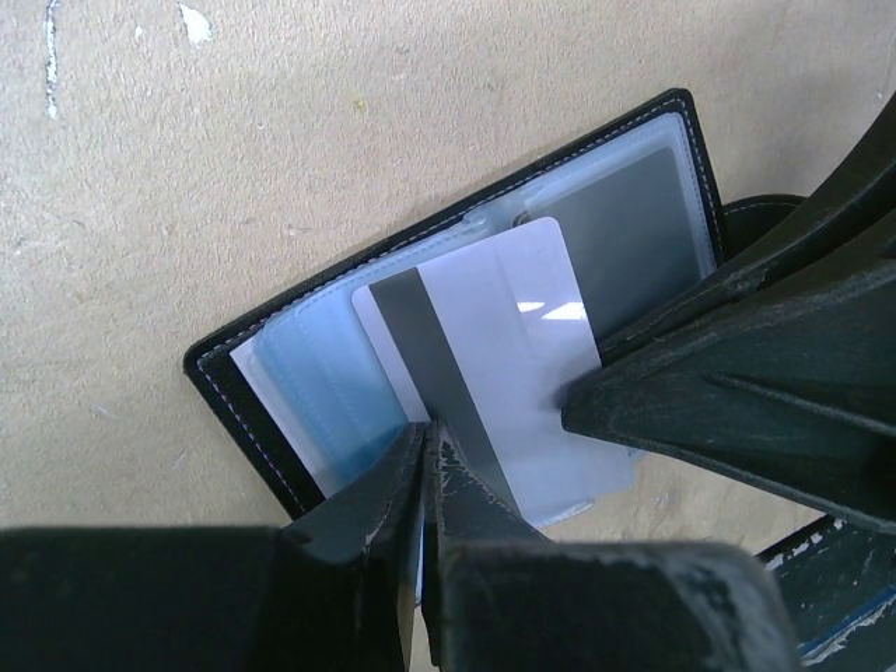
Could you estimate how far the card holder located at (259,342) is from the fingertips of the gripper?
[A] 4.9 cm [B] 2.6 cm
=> A
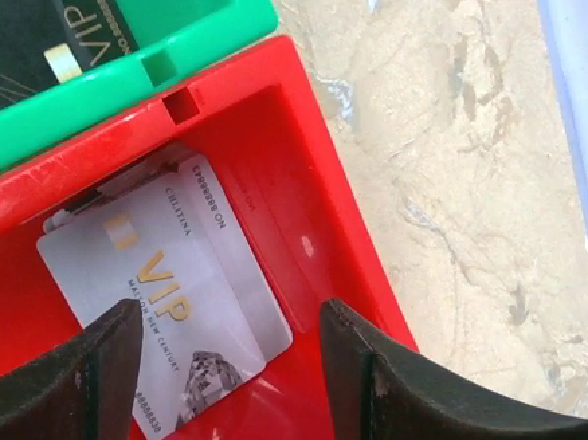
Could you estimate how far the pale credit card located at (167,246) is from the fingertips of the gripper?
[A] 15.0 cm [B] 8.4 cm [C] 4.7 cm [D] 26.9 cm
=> C
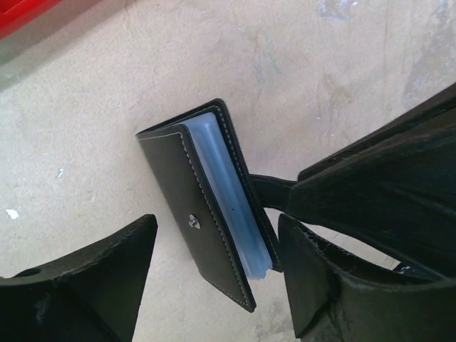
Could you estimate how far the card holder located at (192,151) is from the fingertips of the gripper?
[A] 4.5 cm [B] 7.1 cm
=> A
